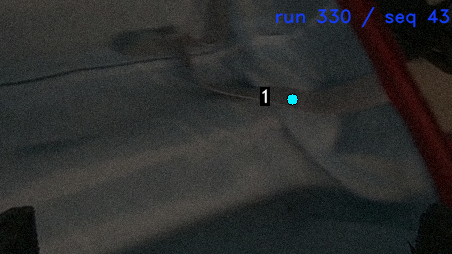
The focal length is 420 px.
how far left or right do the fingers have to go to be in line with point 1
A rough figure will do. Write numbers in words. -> Right by five centimetres
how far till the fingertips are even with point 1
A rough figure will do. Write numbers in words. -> Twenty-two centimetres
